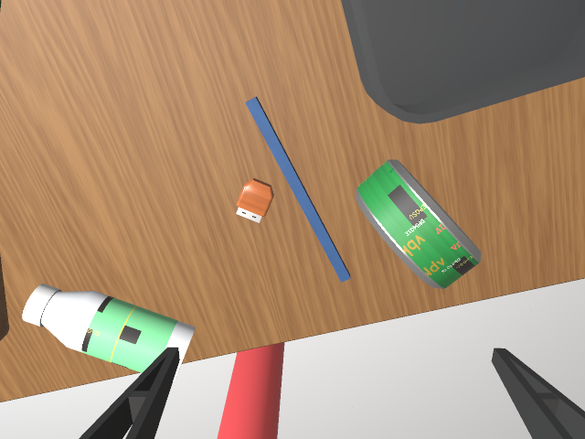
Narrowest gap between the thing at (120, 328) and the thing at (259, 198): 0.100 m
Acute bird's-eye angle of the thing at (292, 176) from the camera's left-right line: 63 deg
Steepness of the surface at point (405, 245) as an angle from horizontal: 18 deg
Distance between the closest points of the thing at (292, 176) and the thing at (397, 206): 0.036 m
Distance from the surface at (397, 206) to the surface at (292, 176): 0.090 m
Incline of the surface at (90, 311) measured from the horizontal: 58 deg
